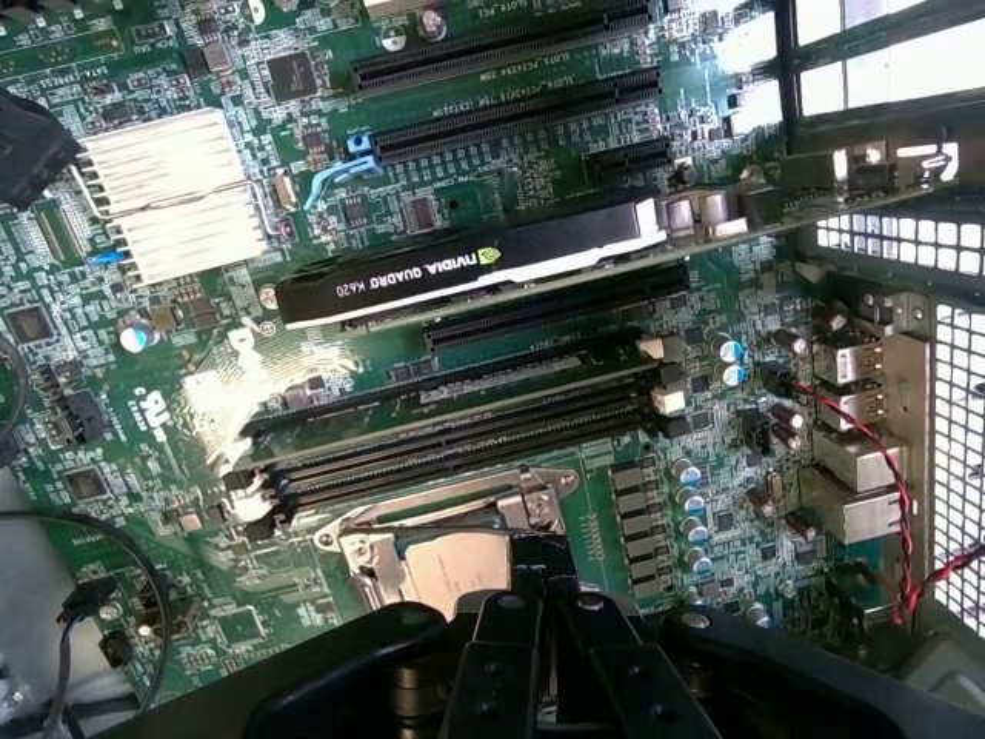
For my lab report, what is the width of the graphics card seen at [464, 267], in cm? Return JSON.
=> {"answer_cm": 1.3}
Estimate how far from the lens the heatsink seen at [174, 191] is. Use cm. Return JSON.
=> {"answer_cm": 17.9}
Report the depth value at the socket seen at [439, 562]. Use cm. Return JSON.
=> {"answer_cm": 22.9}
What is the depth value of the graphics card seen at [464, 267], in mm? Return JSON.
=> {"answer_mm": 133}
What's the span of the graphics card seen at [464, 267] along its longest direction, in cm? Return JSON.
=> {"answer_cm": 8.6}
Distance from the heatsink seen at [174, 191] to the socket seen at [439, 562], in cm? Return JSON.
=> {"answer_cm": 15.4}
